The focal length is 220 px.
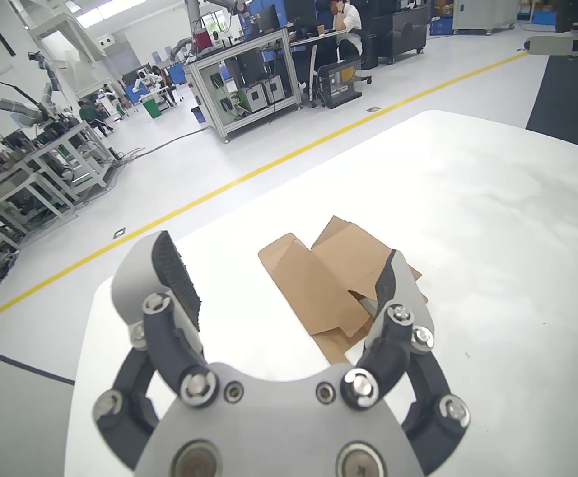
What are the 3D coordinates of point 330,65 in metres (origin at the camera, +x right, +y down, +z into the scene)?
(0.546, -1.984, 2.357)

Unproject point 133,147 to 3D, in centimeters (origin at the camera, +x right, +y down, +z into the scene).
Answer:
(-279.4, -174.8, 393.5)

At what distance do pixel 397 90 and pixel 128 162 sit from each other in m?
4.08

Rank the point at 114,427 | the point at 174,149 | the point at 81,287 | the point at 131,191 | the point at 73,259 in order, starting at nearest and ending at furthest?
the point at 114,427, the point at 81,287, the point at 73,259, the point at 131,191, the point at 174,149

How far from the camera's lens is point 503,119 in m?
1.56

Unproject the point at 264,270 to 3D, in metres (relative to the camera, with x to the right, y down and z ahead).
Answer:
(-0.030, 0.051, 0.369)

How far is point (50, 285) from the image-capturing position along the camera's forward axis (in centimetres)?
178.3

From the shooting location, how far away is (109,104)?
17.706ft

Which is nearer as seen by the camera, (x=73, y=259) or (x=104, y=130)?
(x=73, y=259)

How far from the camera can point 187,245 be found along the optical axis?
0.48 meters

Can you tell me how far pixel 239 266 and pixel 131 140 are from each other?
5446 mm

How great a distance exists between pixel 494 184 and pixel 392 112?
2.25m

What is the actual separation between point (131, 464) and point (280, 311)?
264 mm

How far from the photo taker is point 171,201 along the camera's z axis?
211.3 cm

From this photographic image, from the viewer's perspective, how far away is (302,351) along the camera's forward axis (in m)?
0.26

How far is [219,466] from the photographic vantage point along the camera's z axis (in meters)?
0.04

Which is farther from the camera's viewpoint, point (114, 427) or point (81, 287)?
point (81, 287)

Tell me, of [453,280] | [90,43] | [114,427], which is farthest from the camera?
[90,43]

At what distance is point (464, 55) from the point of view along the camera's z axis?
2.77m

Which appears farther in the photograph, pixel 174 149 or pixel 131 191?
pixel 174 149

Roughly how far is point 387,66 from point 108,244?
4.51 meters

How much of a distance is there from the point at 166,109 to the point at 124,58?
1.47m

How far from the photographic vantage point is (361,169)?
0.49m
